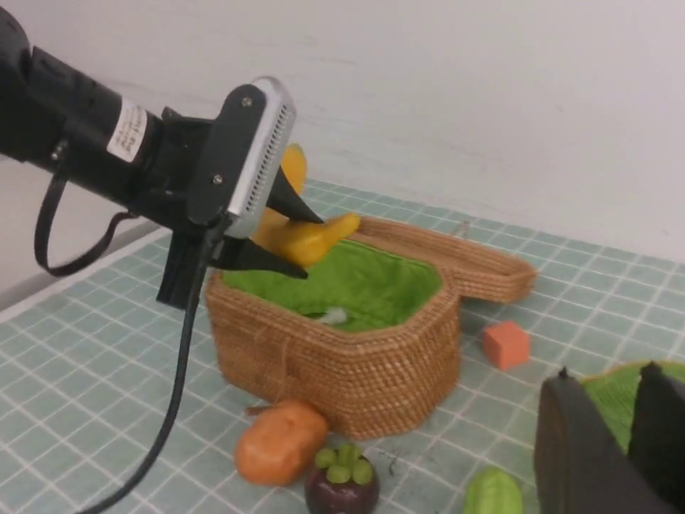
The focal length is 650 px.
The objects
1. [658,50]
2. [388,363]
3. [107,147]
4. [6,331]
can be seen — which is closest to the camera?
[107,147]

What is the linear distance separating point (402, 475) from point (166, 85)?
988 millimetres

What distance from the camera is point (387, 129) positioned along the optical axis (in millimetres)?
1032

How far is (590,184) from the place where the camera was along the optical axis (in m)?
0.86

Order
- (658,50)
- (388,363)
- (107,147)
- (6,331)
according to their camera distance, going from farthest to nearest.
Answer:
1. (6,331)
2. (658,50)
3. (388,363)
4. (107,147)

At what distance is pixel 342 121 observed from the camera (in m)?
1.08

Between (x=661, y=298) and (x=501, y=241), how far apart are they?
0.24 m

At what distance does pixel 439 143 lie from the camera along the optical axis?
0.98 m

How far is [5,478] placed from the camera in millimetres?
662

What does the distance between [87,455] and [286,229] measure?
0.39 metres

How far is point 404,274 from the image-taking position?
0.71 m

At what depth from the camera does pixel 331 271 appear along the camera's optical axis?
2.573ft

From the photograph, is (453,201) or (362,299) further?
(453,201)

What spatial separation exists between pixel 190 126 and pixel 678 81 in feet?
1.96

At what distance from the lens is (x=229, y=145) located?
358mm

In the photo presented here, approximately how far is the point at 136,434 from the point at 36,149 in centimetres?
43.2

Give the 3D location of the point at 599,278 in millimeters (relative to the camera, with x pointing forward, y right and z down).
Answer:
(839, 334, 27)

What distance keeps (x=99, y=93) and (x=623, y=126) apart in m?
0.65

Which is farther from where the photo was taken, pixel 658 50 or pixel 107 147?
pixel 658 50

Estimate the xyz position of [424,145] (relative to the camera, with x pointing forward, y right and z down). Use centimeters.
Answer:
(100.4, 12.8, -17.3)

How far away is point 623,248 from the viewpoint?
887 mm

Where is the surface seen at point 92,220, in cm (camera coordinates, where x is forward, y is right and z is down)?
(121.7, -46.4, -6.8)

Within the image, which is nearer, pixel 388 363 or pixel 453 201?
pixel 388 363
